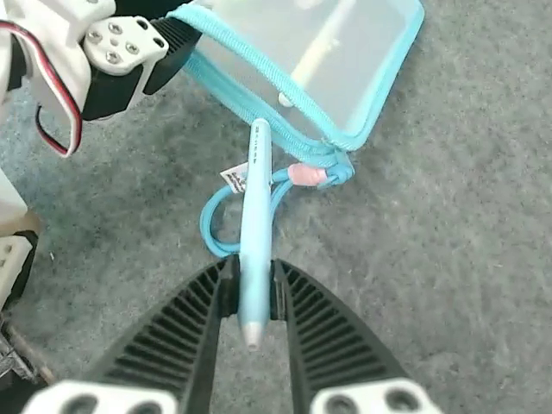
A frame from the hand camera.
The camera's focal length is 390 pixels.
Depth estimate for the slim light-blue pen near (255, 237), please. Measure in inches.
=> Maybe 5.5 in.
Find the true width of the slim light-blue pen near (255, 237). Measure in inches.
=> I'd put it at 0.4 in.
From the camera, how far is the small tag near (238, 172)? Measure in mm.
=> The camera is 260 mm from the small tag near (238, 172).
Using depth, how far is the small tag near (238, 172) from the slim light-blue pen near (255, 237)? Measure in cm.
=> Around 12.7 cm.
